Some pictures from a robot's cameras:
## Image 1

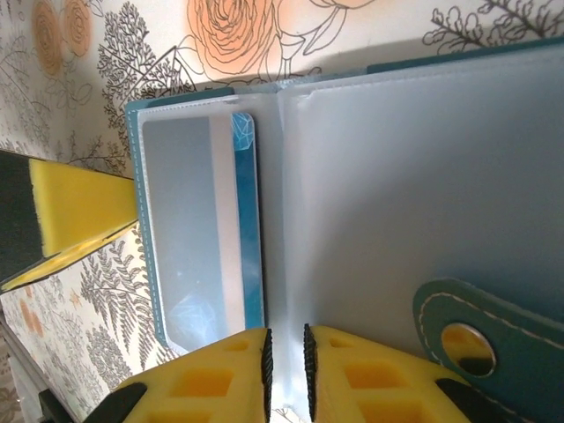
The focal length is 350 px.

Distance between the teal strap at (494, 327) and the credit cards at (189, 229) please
8.8 cm.
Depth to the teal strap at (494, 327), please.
5.8 cm.
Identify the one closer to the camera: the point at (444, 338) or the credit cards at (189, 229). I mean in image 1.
The point at (444, 338).
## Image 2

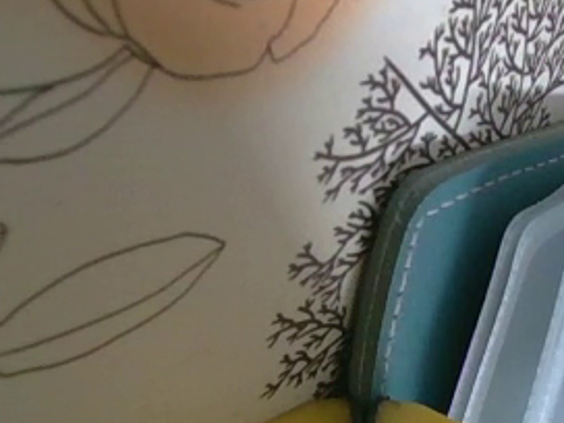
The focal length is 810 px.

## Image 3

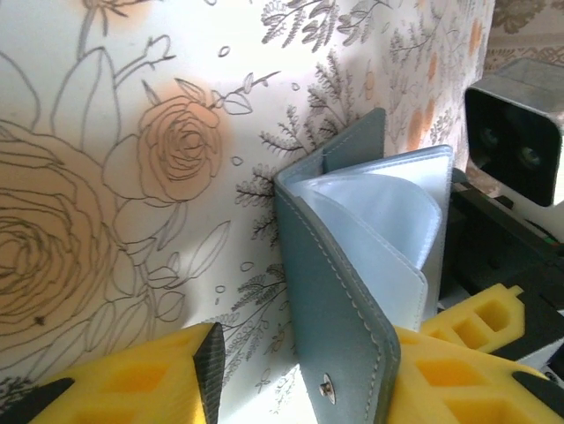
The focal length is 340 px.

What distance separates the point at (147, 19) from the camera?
7.1 cm.
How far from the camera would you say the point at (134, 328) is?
8.5 cm.
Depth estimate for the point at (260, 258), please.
12.4 cm.
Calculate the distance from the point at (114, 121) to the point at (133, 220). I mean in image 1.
4.9 cm.
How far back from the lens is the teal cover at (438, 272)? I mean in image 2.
8.8 cm.
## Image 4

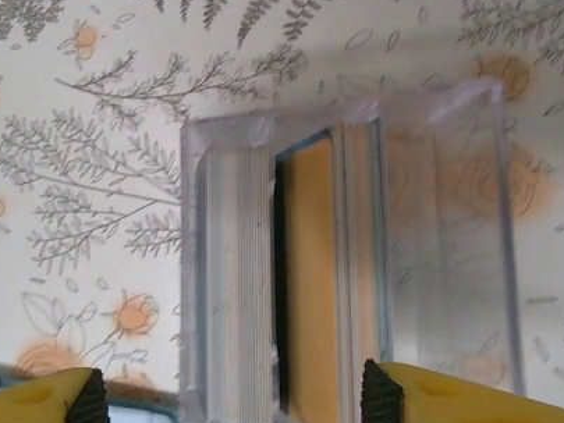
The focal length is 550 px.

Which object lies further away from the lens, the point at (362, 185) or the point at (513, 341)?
The point at (513, 341).
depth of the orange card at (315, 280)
15.9 cm.
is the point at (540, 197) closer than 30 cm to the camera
Yes.
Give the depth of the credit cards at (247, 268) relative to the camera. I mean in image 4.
16.6 cm.
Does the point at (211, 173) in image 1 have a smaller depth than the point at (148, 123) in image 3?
No.
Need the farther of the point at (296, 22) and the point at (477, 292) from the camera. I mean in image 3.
The point at (477, 292).
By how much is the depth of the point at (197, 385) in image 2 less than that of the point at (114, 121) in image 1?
8.1 cm.
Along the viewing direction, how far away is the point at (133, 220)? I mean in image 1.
14.2 cm.
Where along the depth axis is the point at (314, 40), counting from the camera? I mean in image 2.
6.3 cm.
